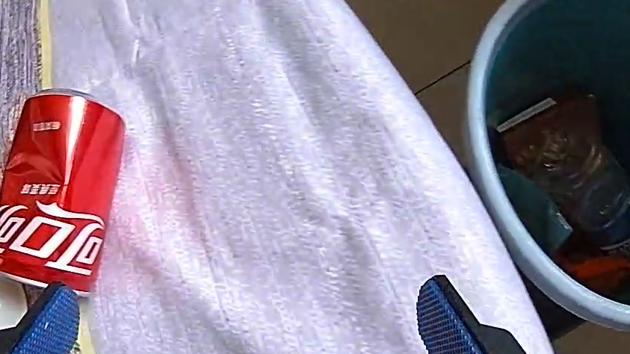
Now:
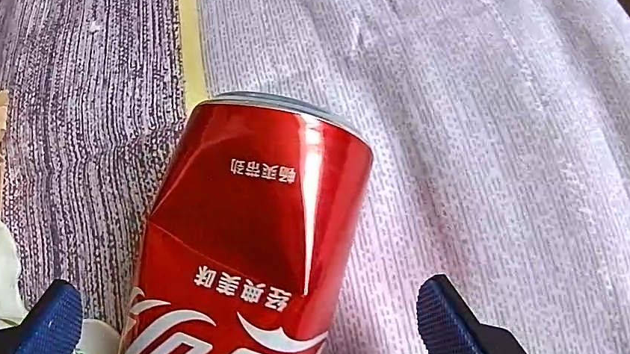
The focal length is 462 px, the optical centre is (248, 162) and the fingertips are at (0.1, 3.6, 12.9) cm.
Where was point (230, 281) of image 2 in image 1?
[35, 187]
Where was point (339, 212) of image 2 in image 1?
[95, 146]
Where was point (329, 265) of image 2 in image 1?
[85, 172]
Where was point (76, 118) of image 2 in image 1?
out of view
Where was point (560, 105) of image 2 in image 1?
[253, 64]
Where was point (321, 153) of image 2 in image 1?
[82, 114]
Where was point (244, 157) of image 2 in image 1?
[39, 121]
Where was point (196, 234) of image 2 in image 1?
[19, 167]
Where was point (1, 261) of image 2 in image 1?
out of view
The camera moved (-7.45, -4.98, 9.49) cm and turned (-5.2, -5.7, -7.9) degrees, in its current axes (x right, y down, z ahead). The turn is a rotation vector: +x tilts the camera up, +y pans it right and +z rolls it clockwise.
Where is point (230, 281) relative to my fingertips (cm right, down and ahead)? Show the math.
Match in image 1: (35, 187)
Lens distortion: significant, but it mostly cancels in the depth
With the camera's turn undone = (35, 187) rotated by (5.2, 5.7, 7.9) degrees = (89, 120)
Parallax in y = 120 - 281 = -161 px
Pixels from centre = 120 - 162 = -42 px
Depth = (focal length × move down - pixels from centre × move ahead) / parallax = (462 × (-4.98) - (-42) × 9.49) / (-161) = (-2300.76 - (-398.58)) / (-161) = -1902.18 / (-161) = 11.8 cm
Right of the camera = (x - centre x) × depth / focal length = (230 - 248) × 11.8 / 462 = -0.5 cm
Down from the camera = (y - centre y) × depth / focal length = (281 - 162) × 11.8 / 462 = 3.0 cm
From the fingertips = (right, down, depth) - fingertips = (-0.5, 3.0, 11.8) - (0.1, 3.6, 12.9) = (-0.6, -0.6, -1.1) cm
Would the fingertips close on that exact spot? yes
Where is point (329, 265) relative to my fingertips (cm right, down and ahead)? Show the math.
Match in image 1: (85, 172)
Lens distortion: small
With the camera's turn undone = (85, 172) rotated by (5.2, 5.7, 7.9) degrees = (137, 112)
Parallax in x = 137 - 329 = -192 px
Pixels from centre = 137 - 248 = -111 px
Depth = (focal length × move right - pixels from centre × move ahead) / parallax = (462 × (-7.45) - (-111) × 9.49) / (-192) = (-3441.9 - (-1053.39)) / (-192) = -2388.51 / (-192) = 12.4 cm
Right of the camera ≈ 2.3 cm
Down from the camera ≈ 2.9 cm
From the fingertips = (right, down, depth) - fingertips = (2.3, 2.9, 12.4) - (0.1, 3.6, 12.9) = (2.2, -0.7, -0.5) cm
Would the fingertips close on that exact spot? maybe
